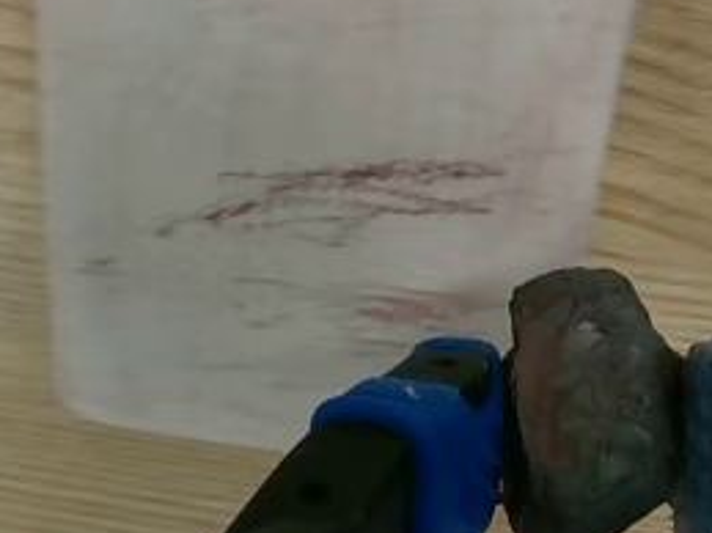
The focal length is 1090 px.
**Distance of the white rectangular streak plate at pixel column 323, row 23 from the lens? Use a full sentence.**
From the lens, the white rectangular streak plate at pixel column 323, row 23 is about 4.5 inches away.

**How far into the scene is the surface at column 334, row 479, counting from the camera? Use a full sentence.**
Looking through the camera, the surface at column 334, row 479 is about 3.9 inches away.

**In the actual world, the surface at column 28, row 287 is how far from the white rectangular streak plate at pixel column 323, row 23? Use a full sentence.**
The surface at column 28, row 287 and the white rectangular streak plate at pixel column 323, row 23 are 2.3 inches apart.

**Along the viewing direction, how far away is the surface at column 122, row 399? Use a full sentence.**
The distance from the camera to the surface at column 122, row 399 is 5.4 inches.

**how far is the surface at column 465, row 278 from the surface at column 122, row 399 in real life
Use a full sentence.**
In the real scene, the surface at column 122, row 399 and the surface at column 465, row 278 are separated by 1.8 inches, point to point.

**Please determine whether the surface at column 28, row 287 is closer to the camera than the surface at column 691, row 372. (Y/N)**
N

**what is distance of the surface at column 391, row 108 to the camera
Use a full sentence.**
Judging by eye, the surface at column 391, row 108 is 4.6 inches from the camera.

